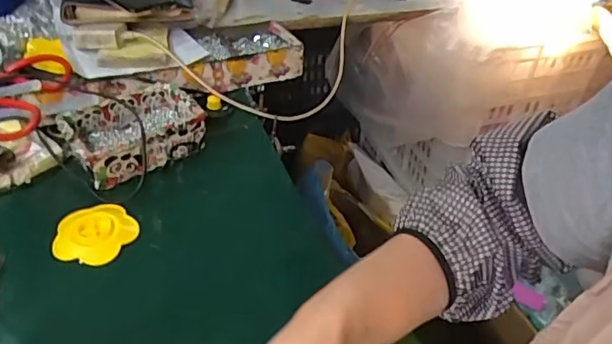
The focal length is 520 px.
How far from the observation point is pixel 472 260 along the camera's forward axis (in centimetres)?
35.5

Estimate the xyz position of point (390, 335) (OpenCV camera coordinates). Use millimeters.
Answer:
(54, 104, 334)

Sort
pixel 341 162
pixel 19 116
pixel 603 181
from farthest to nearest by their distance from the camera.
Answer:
pixel 341 162 > pixel 19 116 > pixel 603 181

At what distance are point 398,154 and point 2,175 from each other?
0.833m

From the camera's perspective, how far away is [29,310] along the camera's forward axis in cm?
45.6

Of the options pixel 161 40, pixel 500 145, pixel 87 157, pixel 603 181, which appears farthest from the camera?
pixel 161 40

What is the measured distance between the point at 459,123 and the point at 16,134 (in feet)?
2.282

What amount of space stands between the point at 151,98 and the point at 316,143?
2.281ft

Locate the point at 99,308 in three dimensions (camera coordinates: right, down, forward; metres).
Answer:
(-0.185, 0.122, 0.468)

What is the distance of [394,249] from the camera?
351mm

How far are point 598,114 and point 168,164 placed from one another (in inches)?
18.43

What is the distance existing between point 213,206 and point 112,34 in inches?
11.44

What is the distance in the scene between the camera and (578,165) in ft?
0.978

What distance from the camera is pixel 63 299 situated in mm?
470

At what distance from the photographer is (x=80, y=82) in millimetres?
648

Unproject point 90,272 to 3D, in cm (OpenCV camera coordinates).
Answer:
(-20.7, 9.6, 50.1)

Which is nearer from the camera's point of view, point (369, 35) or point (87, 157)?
point (87, 157)

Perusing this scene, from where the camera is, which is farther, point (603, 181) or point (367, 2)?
point (367, 2)

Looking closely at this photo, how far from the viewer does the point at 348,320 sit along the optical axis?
0.297 meters

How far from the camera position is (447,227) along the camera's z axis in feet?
1.193

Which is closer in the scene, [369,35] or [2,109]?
[2,109]

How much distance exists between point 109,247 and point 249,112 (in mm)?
272

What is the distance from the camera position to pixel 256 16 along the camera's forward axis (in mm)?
864
